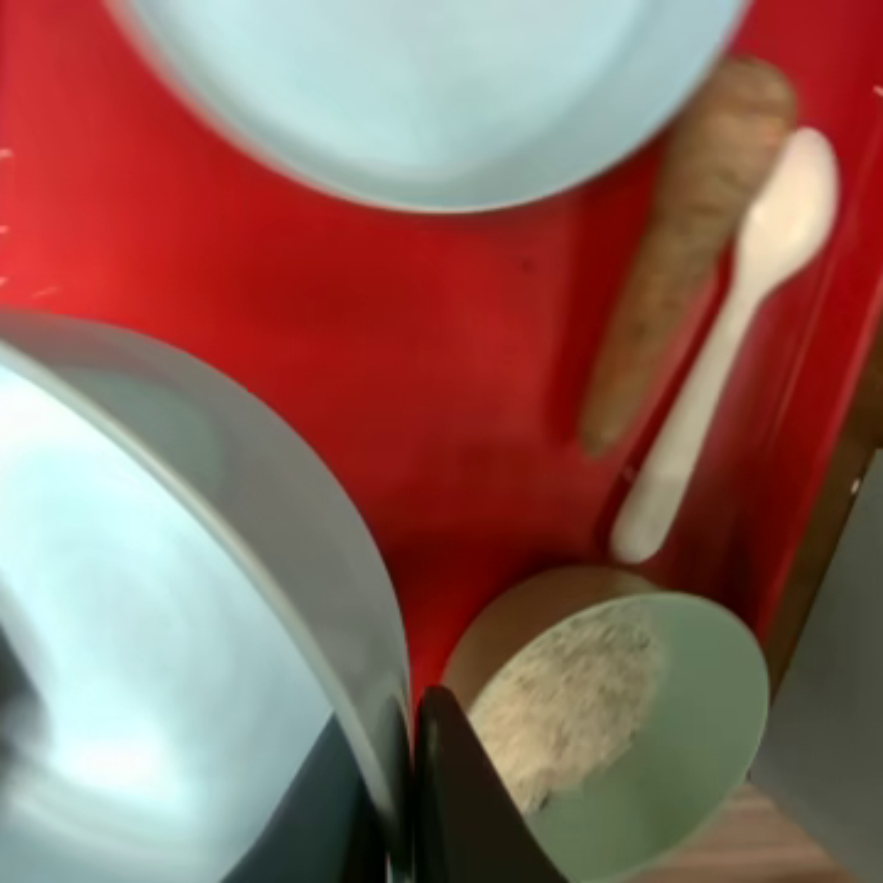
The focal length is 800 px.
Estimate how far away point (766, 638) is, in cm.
33.8
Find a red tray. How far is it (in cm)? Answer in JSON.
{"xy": [401, 322], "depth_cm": 24.6}
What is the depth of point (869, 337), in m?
0.280
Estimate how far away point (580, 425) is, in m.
0.265
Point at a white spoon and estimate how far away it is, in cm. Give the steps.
Location: (788, 221)
Endpoints: (614, 548), (829, 146)
Apparent size = √((829 - 614)² + (548 - 146)²) = 456 px
Actual size ≈ 15.3 cm
Depth = focal length · actual size / apparent size = 800 · 15.3 / 456 = 26.8 cm
